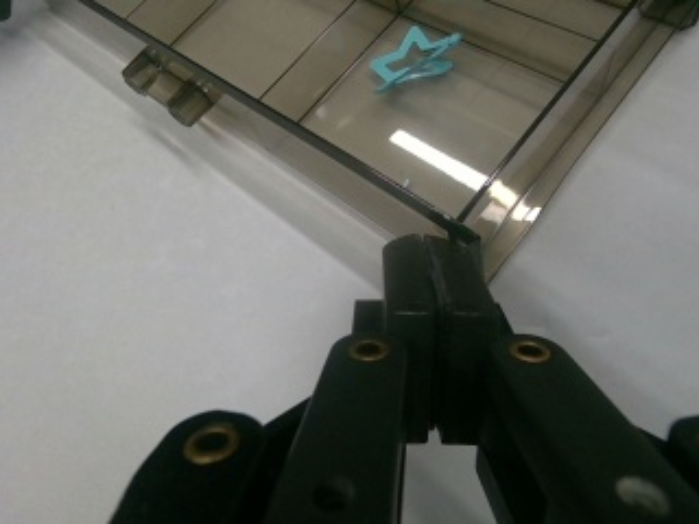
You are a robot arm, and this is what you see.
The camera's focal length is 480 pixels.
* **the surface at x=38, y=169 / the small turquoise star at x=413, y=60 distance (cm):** 14
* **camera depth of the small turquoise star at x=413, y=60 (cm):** 15
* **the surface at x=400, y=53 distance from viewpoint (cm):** 15
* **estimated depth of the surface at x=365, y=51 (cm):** 16
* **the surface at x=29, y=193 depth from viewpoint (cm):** 17
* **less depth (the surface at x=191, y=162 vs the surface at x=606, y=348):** surface at x=606, y=348
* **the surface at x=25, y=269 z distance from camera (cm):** 16
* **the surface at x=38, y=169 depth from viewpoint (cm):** 17
